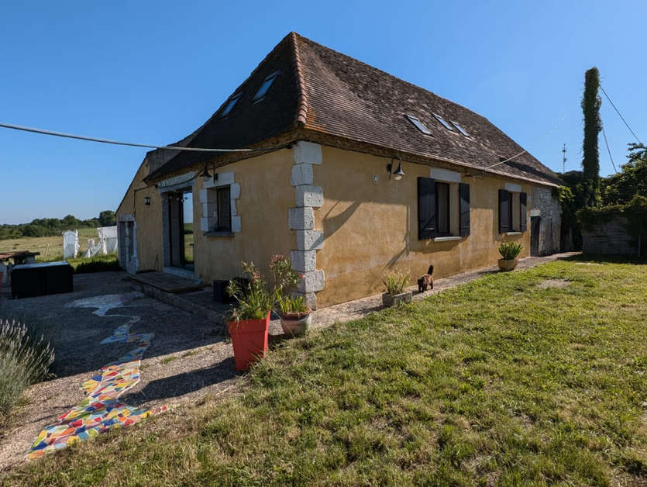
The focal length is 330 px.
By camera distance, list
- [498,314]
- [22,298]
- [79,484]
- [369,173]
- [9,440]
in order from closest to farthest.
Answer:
[79,484]
[9,440]
[498,314]
[369,173]
[22,298]

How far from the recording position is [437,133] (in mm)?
9205

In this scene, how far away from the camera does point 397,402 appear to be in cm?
295

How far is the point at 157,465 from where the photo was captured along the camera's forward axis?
2420mm

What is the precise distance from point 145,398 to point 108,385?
68 cm

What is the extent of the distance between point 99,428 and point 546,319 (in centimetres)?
549

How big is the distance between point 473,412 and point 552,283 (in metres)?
6.03

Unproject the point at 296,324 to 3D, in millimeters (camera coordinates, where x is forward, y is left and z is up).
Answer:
(4687, 358, -1118)

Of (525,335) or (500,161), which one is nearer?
(525,335)

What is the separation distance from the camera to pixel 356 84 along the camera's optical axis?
28.6ft

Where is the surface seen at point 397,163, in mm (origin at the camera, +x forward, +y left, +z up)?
(7003, -1631, 1769)

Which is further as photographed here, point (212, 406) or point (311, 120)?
point (311, 120)

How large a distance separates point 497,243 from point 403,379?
29.0 feet

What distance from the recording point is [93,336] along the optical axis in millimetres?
5580

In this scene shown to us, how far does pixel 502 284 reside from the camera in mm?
7103

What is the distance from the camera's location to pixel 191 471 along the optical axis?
2.34 meters

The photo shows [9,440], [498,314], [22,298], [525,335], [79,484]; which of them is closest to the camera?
[79,484]

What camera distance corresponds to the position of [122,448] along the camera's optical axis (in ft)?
8.81

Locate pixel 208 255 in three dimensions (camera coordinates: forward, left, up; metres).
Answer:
(8.18, 2.74, -0.26)

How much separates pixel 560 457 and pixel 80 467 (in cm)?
330

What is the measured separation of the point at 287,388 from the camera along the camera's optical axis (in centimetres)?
336

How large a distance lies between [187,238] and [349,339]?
7.87 metres
